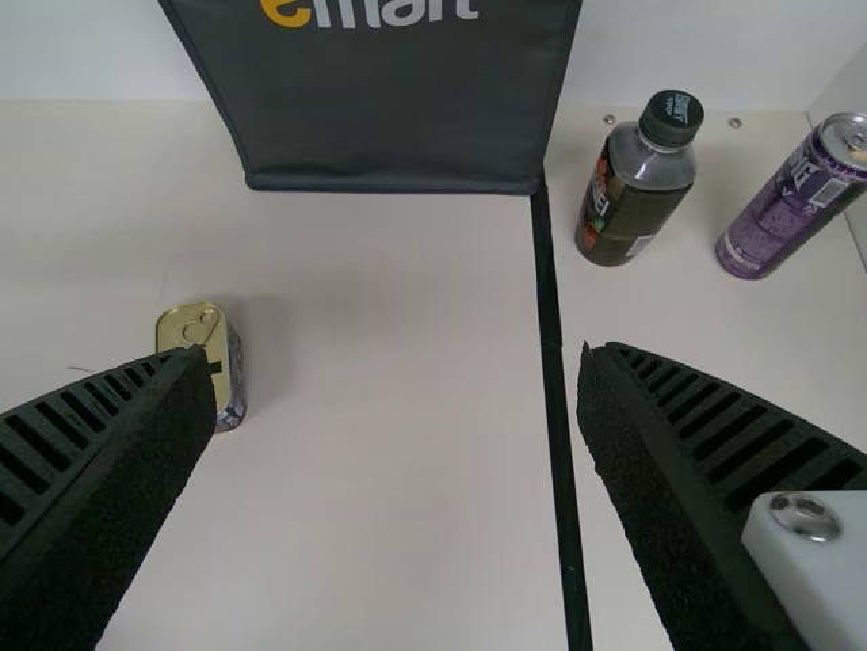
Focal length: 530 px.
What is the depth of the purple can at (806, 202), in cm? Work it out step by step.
True span ≈ 5.4 cm
Opposite edges: (775, 173), (827, 221)
Span in the image = √((827 − 775)² + (221 − 173)²) = 71 px
Distance from the camera = focal length × true span ÷ span in the image = 530 × 5.4 ÷ 71 = 40.3 cm
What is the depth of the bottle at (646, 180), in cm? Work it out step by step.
True span ≈ 7.2 cm
Opposite edges: (598, 160), (683, 195)
Span in the image = √((683 − 598)² + (195 − 160)²) = 92 px
Distance from the camera = focal length × true span ÷ span in the image = 530 × 7.2 ÷ 92 = 41.5 cm
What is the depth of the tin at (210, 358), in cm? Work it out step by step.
True span ≈ 10.0 cm
Opposite edges: (174, 308), (246, 407)
Span in the image = √((246 − 174)² + (407 − 308)²) = 122 px
Distance from the camera = focal length × true span ÷ span in the image = 530 × 10.0 ÷ 122 = 43.4 cm
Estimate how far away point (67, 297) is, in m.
0.48
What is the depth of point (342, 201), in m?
0.54
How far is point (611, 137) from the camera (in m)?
0.42
